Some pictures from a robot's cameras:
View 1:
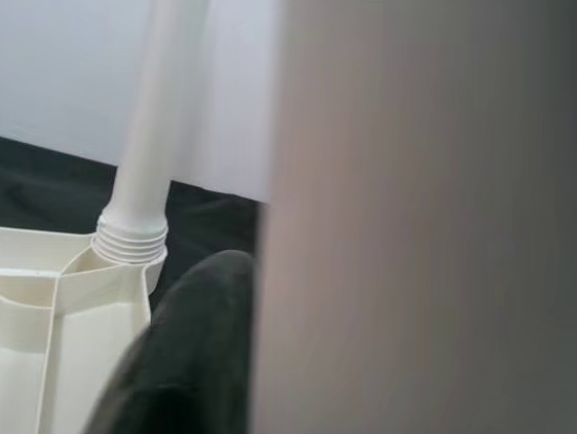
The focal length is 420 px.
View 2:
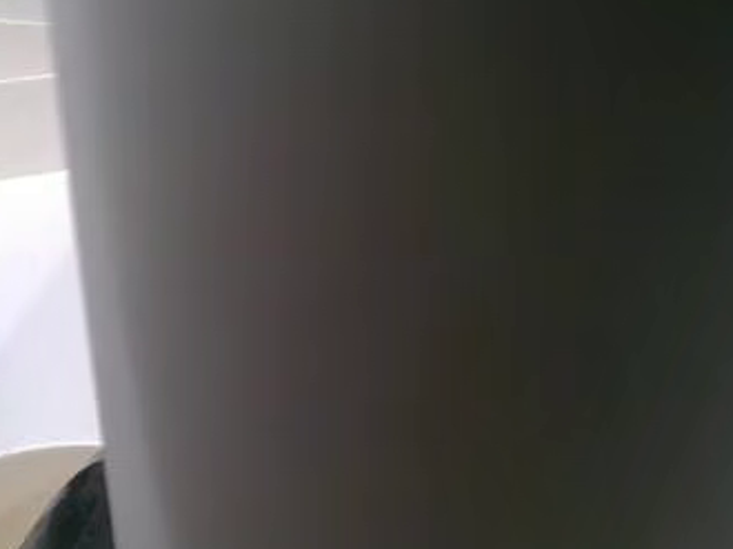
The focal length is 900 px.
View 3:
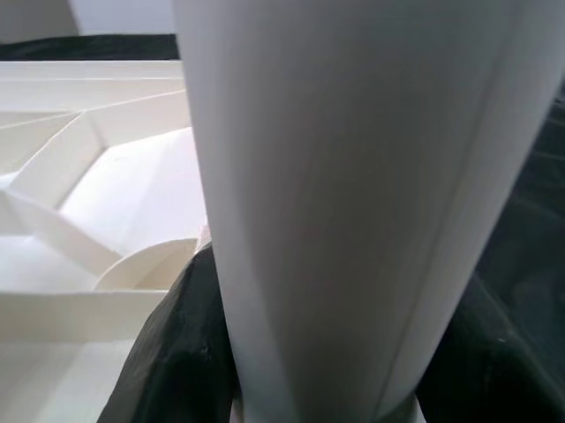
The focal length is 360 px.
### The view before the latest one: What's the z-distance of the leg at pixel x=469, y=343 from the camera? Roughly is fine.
Approximately 5 cm.

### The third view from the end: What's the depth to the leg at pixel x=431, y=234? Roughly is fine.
Approximately 8 cm.

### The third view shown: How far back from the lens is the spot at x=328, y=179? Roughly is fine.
Approximately 5 cm.

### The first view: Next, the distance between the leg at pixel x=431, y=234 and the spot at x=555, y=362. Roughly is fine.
Approximately 3 cm.

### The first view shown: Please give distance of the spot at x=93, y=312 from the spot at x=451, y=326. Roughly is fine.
Approximately 29 cm.

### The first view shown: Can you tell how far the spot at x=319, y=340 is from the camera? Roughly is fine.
Approximately 8 cm.

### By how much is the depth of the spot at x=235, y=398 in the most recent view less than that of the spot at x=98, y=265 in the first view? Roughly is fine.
24 cm.

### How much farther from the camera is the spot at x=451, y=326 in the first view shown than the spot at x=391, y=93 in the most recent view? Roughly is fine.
3 cm.

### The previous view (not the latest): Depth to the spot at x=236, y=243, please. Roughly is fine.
Approximately 5 cm.

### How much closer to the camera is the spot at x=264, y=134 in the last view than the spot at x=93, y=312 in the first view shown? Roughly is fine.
25 cm.

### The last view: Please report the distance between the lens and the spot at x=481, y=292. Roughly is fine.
Approximately 6 cm.

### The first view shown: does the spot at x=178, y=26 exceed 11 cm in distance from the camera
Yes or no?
Yes.

